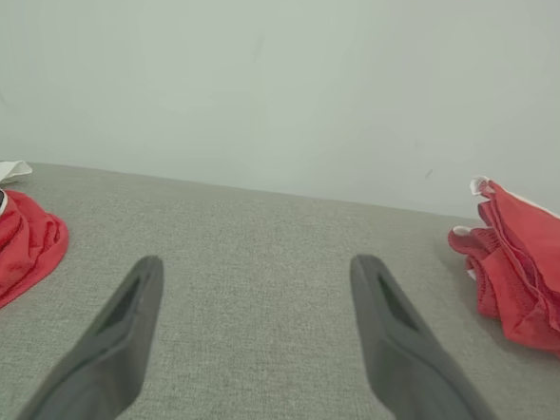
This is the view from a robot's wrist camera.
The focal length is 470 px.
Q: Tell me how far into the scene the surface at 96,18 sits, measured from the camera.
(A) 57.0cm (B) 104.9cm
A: (A)
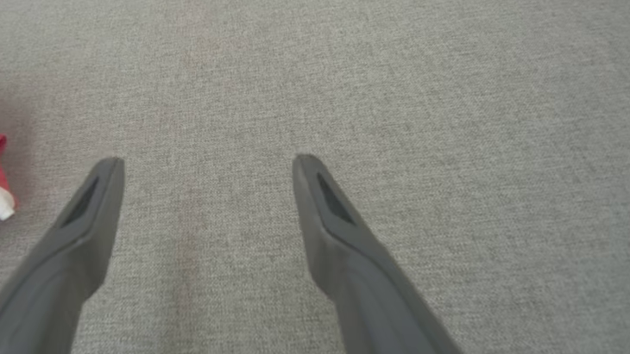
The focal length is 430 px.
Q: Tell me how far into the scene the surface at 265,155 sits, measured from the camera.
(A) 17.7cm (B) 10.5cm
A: (A)
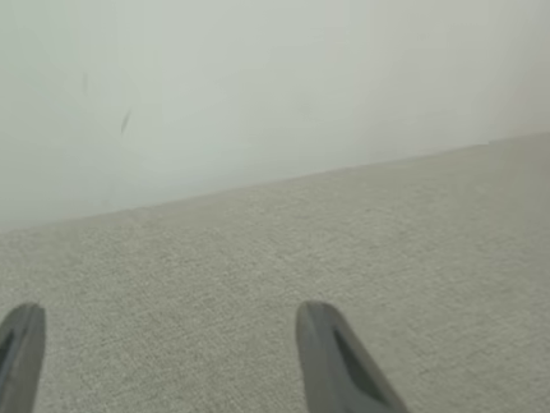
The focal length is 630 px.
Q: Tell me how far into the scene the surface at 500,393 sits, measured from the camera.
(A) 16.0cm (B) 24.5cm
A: (B)
